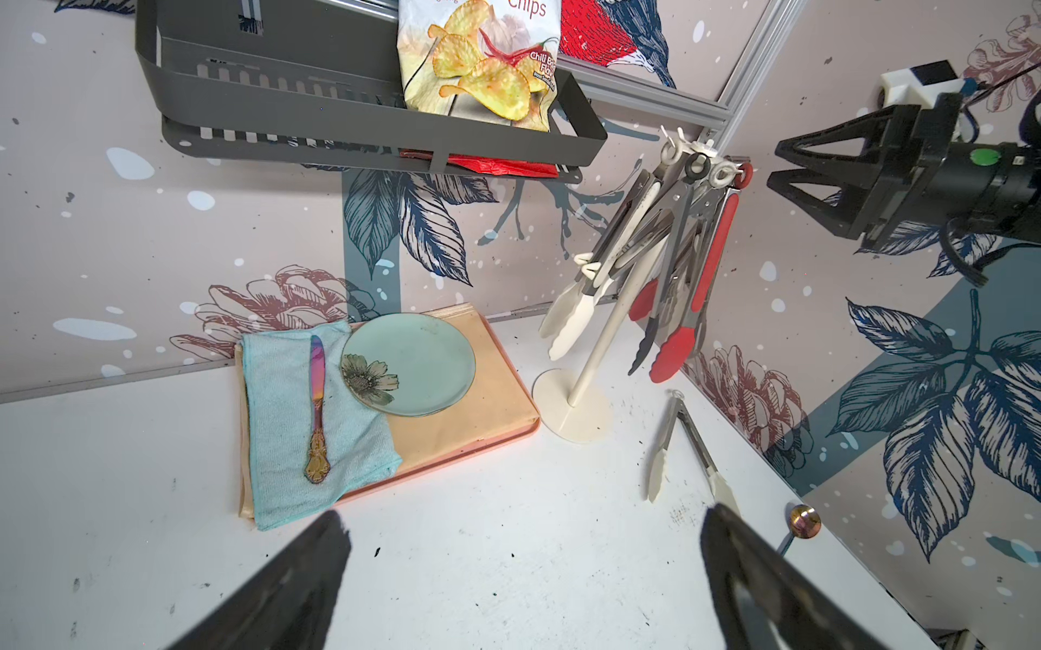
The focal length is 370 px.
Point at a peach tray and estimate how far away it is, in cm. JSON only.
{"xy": [468, 428], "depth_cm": 52.2}
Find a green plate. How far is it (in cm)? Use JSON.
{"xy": [411, 363], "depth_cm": 57.4}
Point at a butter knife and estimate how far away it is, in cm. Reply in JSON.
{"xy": [317, 406], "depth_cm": 48.2}
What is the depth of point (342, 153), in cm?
31.0
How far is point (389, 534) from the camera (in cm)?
41.0
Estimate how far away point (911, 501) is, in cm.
55.6
